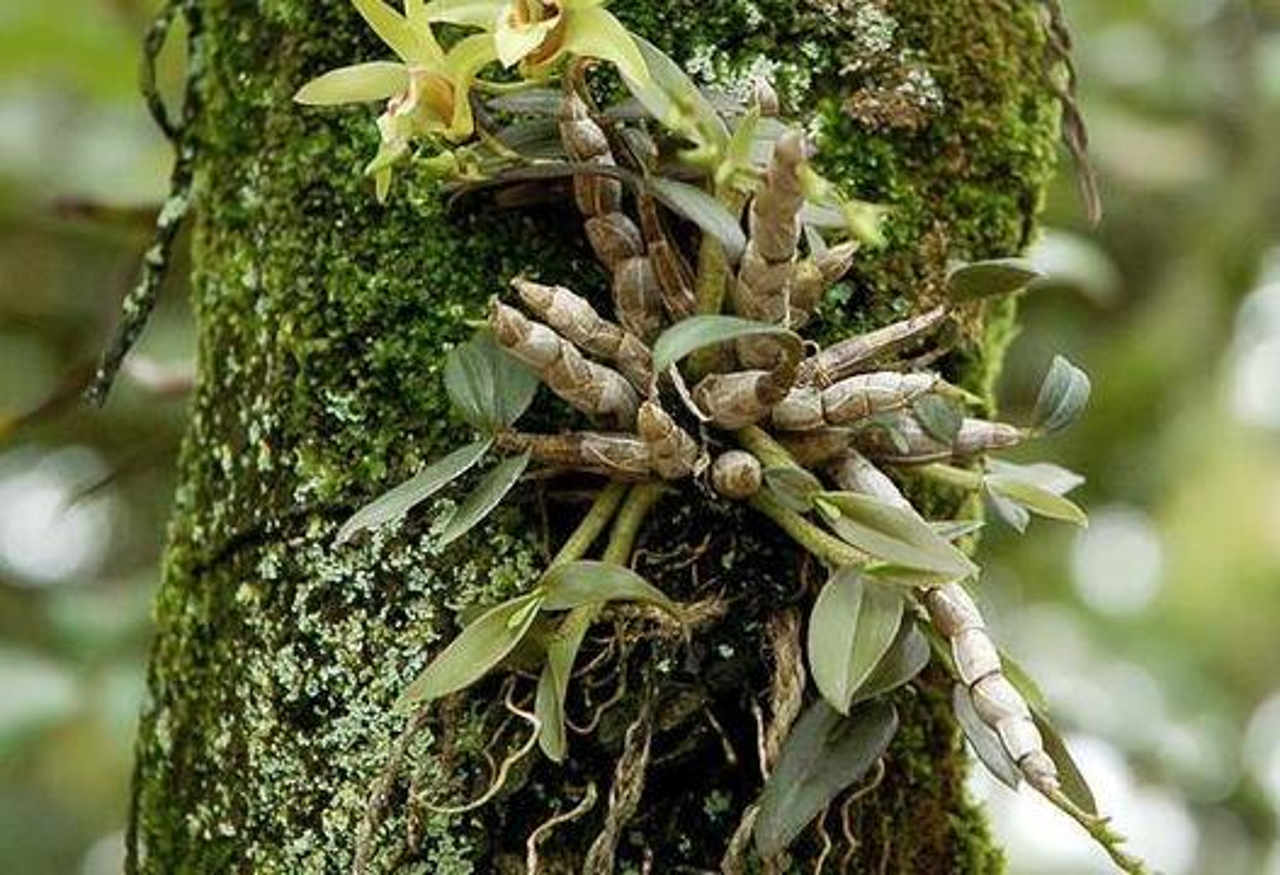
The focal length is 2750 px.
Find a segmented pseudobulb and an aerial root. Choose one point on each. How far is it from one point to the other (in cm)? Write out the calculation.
Segmented pseudobulb: at (965, 645), depth ≈ 69.0 cm
Aerial root: at (783, 684), depth ≈ 70.8 cm
Difference across the image ≈ 4.6 cm
Depth difference = 70.8 - 69.0 = 1.8 cm
Straight-line distance = √(difference across the image² + depth difference²) = √(4.6² + 1.8²) = 4.9 cm
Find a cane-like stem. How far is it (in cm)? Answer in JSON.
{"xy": [807, 533], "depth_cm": 70.4}
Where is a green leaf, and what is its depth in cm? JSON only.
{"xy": [414, 489], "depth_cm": 70.1}
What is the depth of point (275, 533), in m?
0.76
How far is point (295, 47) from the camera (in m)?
0.81
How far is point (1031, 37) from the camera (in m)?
0.85
